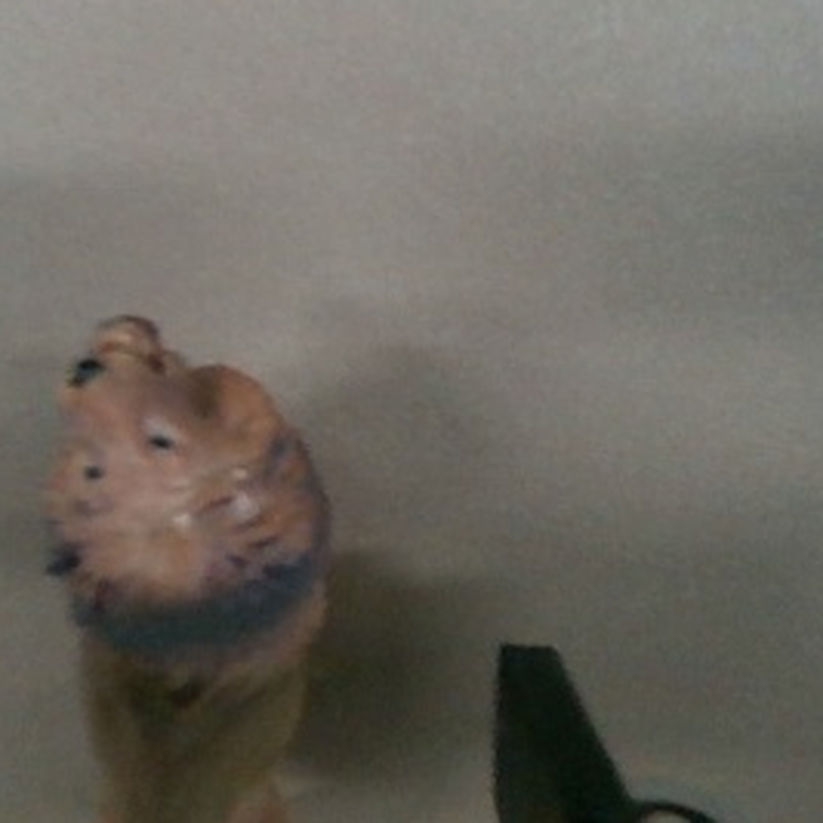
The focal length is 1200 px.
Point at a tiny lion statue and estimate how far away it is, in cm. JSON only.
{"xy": [189, 516], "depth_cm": 12.5}
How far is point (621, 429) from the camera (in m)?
0.191
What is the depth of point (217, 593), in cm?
12.6
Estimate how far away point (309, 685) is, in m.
0.202
